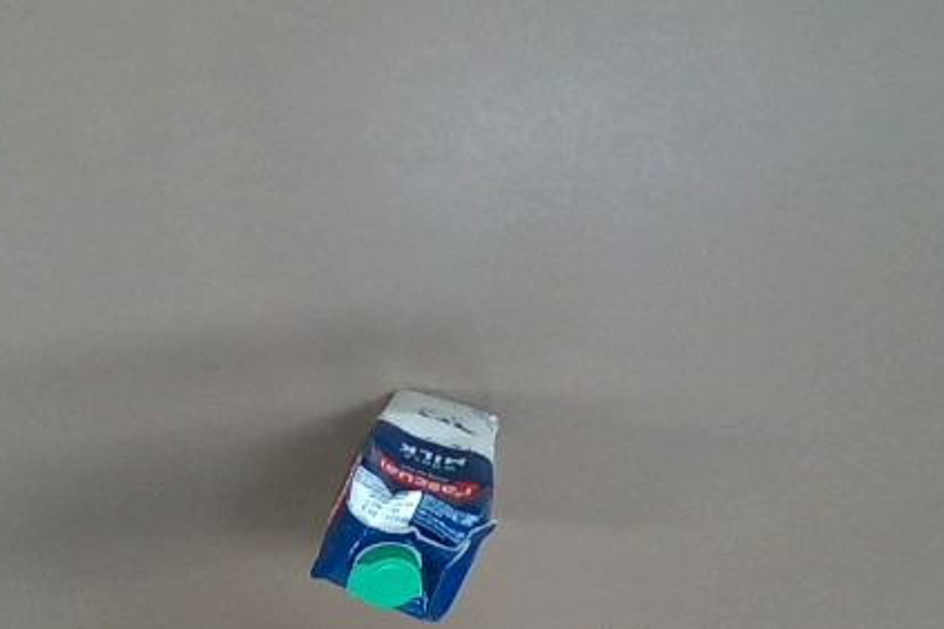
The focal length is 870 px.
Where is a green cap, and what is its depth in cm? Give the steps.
Position in the image: (387, 578)
Opposite edges: (349, 575), (420, 575)
Apparent size = 420 − 349 = 71 px
Real size ≈ 3.3 cm
Depth = focal length × real size / apparent size = 870 × 3.3 / 71 = 40.4 cm
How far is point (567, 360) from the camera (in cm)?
58.8
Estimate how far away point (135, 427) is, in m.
0.602
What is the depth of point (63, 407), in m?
0.600
